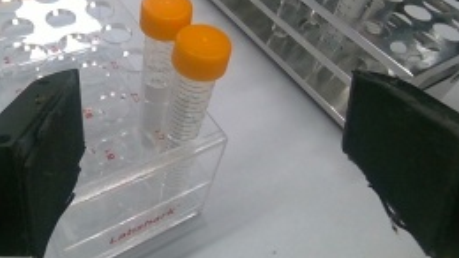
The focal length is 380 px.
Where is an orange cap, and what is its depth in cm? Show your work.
Position in the image: (202, 50)
Edge pixels: (173, 53), (230, 53)
Apparent size = 230 - 173 = 57 px
Real size ≈ 2.0 cm
Distance from the camera = focal length × real size / apparent size = 380 × 2.0 / 57 = 13.3 cm
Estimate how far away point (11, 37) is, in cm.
20.4
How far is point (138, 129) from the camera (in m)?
0.172
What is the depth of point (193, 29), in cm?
14.1
